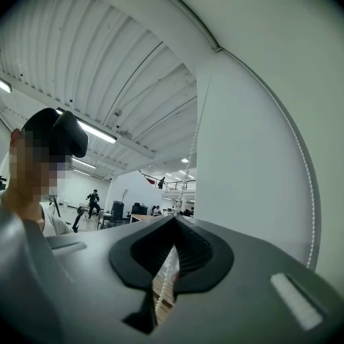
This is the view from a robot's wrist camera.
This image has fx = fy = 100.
Prompt: If I'm looking through this camera, how far away is the point at (176,179)? Answer in centimetres.
Response: 411 cm.

Prompt: Please determine whether the point at (132,211) is closer to the camera than the point at (137,234). (yes/no)
Response: No.

Prompt: How far apart, point to point, are the point at (117,150) and the point at (128,142)? Answer in centimetres.
Response: 77 cm.

Prompt: Compute the depth of the point at (105,185) in camera coordinates. Answer in centimetres.
Response: 437 cm.

Prompt: Check if the point at (134,85) is closer to camera than the point at (117,150). (yes/no)
Response: Yes.

